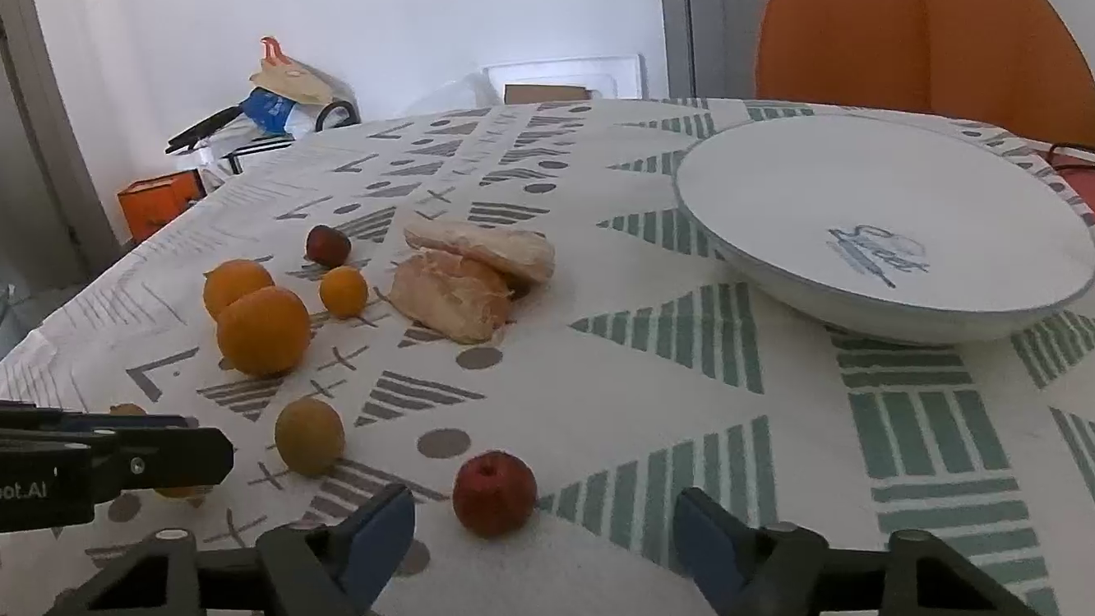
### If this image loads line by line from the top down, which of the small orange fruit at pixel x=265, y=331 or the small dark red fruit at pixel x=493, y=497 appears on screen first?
the small orange fruit

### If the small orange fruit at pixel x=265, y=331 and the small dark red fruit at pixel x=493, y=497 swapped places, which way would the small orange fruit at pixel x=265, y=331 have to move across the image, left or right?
right

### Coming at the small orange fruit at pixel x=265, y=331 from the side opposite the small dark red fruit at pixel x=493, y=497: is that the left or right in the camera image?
left

